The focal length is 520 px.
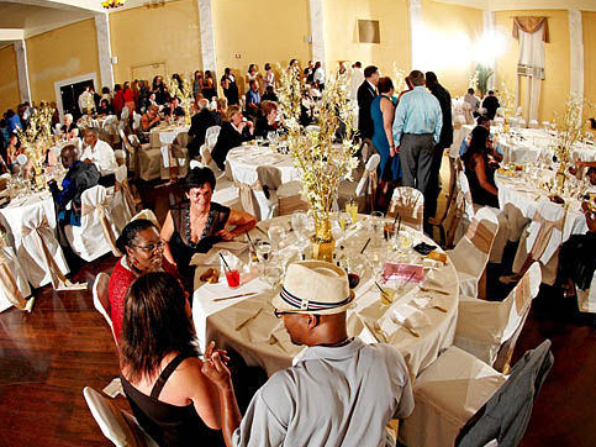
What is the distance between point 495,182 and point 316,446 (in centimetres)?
361

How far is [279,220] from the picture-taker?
4.20 meters

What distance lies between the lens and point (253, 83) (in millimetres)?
3912

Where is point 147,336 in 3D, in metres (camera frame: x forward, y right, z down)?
(2.40, -0.70, 0.52)

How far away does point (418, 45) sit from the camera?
3.85 meters

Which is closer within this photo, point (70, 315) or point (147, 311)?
point (147, 311)

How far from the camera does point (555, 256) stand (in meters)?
4.41

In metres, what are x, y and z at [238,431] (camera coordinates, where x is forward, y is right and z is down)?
(2.31, -0.26, 0.92)

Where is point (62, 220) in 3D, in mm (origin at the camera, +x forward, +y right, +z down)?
(3633, -1674, -22)

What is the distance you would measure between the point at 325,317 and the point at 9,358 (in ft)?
8.68

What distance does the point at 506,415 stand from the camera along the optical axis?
2.68m

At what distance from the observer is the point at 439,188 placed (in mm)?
5581

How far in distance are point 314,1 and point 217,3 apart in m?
0.66

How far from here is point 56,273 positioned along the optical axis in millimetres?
3933

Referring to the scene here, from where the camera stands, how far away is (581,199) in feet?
12.9

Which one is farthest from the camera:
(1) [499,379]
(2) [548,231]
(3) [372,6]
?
(2) [548,231]

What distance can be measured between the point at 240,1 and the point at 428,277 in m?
2.22

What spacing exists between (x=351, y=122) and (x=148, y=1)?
1.87 metres

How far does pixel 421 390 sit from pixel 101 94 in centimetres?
272

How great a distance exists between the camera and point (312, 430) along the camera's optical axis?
215 cm

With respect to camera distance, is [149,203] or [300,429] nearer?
[300,429]

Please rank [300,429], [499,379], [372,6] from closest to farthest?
[300,429], [499,379], [372,6]

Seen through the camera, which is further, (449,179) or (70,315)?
(449,179)
